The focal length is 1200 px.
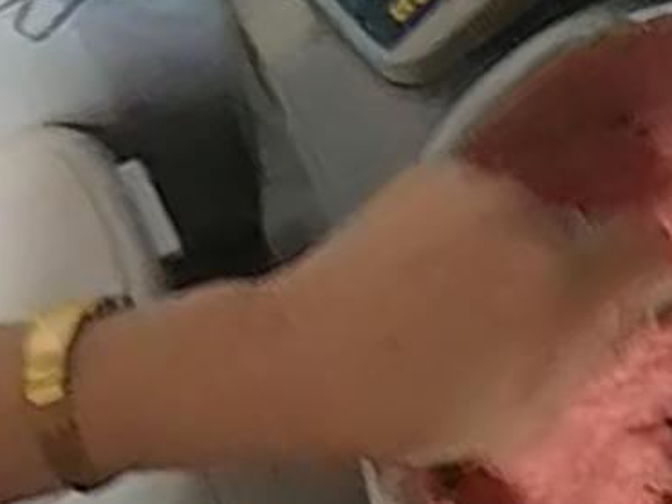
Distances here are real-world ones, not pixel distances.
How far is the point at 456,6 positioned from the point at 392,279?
10.15 inches

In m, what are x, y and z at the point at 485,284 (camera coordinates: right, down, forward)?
(0.038, 0.008, 0.300)

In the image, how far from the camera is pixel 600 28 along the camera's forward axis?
1.455ft

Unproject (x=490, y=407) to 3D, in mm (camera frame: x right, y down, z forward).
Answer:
(41, 40, 314)

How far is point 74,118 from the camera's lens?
963 millimetres

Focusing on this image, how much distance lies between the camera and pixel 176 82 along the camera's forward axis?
0.952 m

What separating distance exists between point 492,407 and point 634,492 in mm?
159

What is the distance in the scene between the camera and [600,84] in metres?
0.476

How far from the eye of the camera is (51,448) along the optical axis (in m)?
0.324

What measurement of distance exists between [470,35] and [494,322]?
10.76 inches

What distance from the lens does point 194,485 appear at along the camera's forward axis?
131.1cm

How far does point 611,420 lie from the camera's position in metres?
0.464

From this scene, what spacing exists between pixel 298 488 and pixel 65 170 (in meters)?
0.466

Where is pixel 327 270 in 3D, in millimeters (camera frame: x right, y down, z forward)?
(-1, 5, 321)

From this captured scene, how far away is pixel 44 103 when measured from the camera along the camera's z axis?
3.122ft

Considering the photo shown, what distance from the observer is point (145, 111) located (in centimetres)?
96.7
